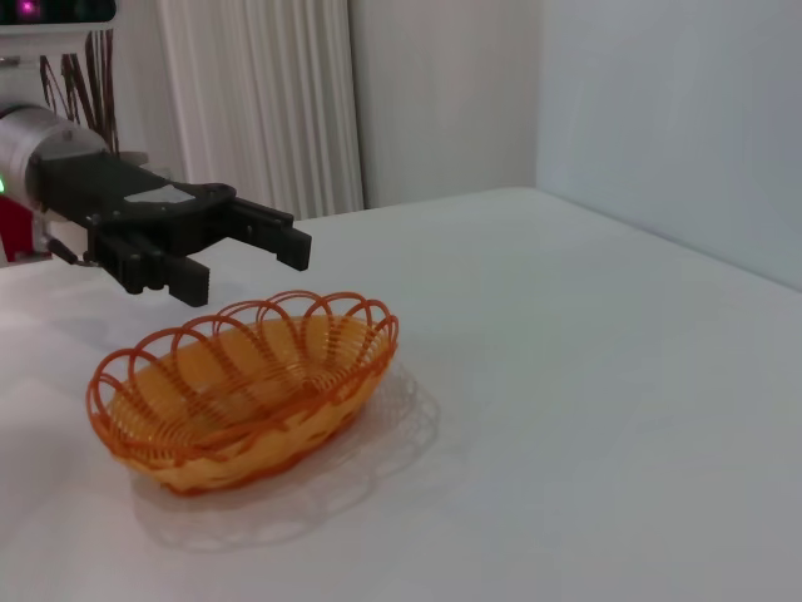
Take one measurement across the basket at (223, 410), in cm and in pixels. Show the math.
Real span: about 16.5 cm
Edges: (104, 442), (396, 339)
Apparent span = sqrt((396 - 104)^2 + (442 - 339)^2) = 310 px
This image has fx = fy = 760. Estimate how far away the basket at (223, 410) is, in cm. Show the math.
Distance from the camera = focal length * real span / apparent span = 760 * 16.5 / 310 = 40.5 cm
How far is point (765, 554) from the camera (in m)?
0.33
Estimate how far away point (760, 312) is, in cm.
55.2
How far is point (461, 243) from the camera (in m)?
0.73
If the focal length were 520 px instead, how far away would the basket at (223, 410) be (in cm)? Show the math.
Distance from the camera = focal length * real span / apparent span = 520 * 16.5 / 310 = 27.7 cm
